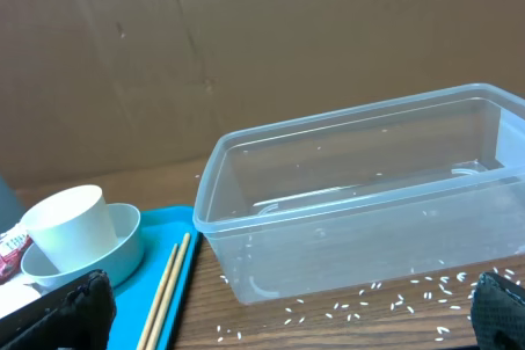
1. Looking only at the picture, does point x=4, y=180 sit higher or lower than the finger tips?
higher
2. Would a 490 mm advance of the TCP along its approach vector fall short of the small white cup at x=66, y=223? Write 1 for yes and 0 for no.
0
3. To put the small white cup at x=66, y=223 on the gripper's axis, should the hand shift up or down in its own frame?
down
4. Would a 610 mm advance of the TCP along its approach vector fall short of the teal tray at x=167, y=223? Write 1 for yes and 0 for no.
0
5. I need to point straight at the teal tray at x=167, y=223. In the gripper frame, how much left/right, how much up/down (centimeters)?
16.0 cm left; 20.9 cm down
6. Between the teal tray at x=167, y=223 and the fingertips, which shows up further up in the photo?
the teal tray at x=167, y=223
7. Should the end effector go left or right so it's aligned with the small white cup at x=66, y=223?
left
